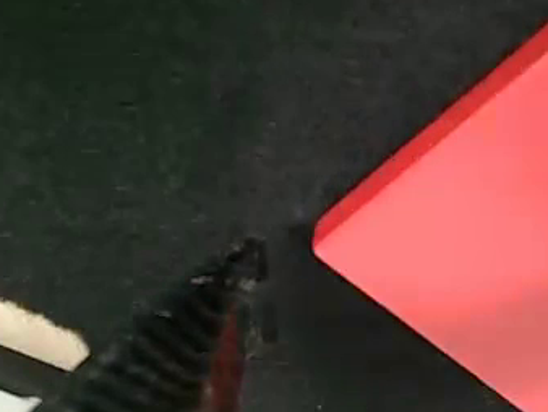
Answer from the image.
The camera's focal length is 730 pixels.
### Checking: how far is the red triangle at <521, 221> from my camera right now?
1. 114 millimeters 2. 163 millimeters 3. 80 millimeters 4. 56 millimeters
1

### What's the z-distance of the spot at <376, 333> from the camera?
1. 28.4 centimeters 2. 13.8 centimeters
2

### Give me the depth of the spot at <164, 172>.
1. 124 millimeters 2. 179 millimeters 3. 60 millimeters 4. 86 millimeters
1

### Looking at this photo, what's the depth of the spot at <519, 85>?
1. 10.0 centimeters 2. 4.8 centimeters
1

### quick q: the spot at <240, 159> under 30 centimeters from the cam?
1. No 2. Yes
2

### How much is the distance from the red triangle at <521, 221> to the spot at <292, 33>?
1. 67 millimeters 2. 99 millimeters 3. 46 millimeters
3

